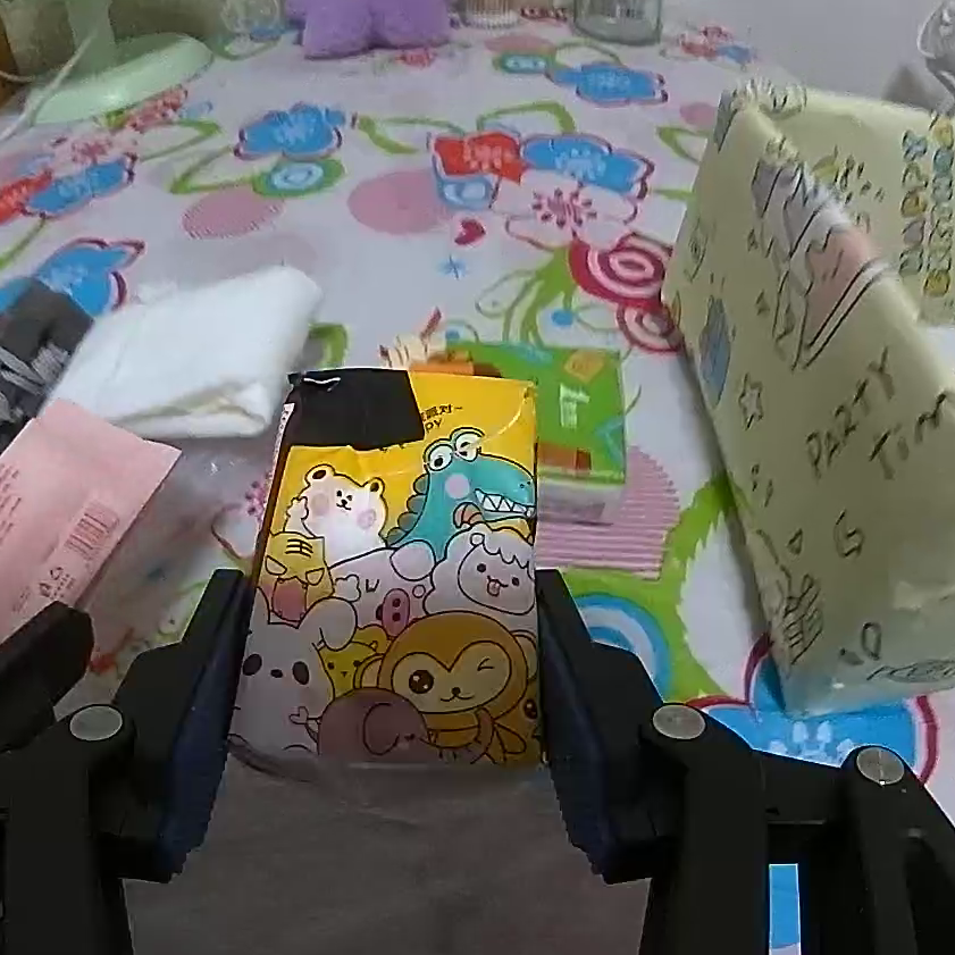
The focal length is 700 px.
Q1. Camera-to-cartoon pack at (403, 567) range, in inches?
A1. 4.3 inches.

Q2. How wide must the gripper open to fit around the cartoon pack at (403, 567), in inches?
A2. 1.8 inches.

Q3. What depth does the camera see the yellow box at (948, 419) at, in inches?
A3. 3.4 inches.

